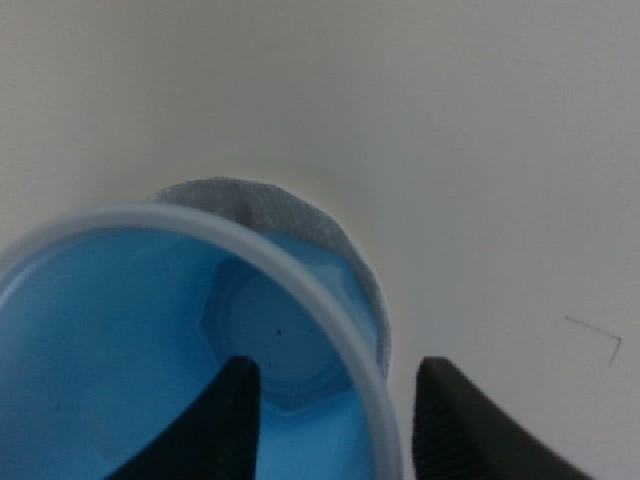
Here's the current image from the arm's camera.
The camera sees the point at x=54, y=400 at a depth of 12.6 centimetres.
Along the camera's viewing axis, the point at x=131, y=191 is 15.4 centimetres out.
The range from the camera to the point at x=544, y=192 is 13.5 centimetres.
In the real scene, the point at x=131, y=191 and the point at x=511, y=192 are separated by 9.3 centimetres, point to point.
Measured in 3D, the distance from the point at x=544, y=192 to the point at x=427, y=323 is 3.9 centimetres.
